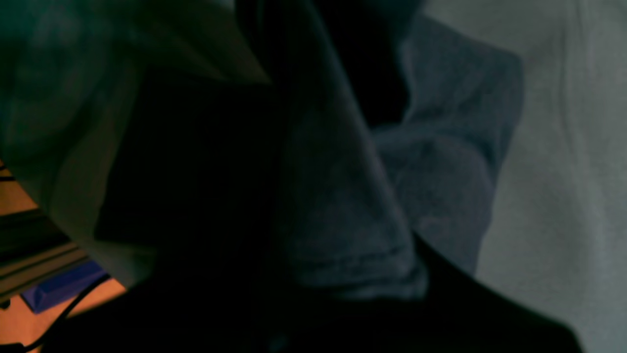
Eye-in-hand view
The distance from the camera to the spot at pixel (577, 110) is 172 mm.
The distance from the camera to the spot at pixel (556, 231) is 175 mm.
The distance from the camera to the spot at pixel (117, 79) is 183 mm.
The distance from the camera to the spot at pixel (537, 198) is 175 mm.
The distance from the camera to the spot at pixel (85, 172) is 188 mm.
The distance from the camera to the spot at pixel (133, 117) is 181 mm.
